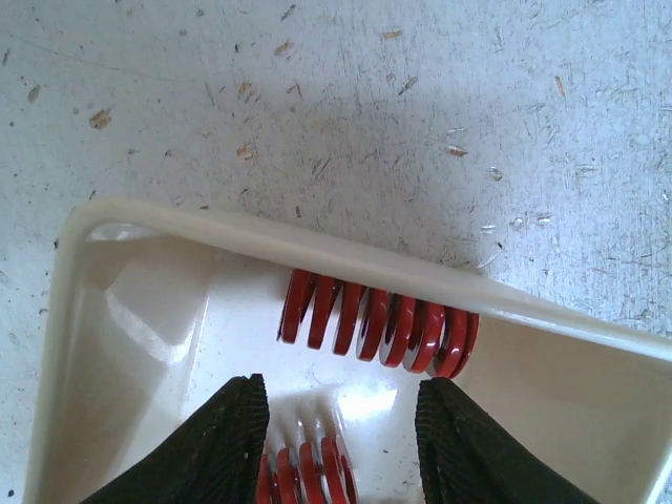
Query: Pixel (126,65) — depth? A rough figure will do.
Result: 0.12 m
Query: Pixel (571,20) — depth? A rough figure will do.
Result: 0.12 m
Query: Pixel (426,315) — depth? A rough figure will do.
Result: 0.11 m
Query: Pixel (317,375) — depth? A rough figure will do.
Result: 0.14 m
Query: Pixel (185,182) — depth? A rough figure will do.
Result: 0.13 m
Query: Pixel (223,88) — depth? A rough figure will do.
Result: 0.12 m
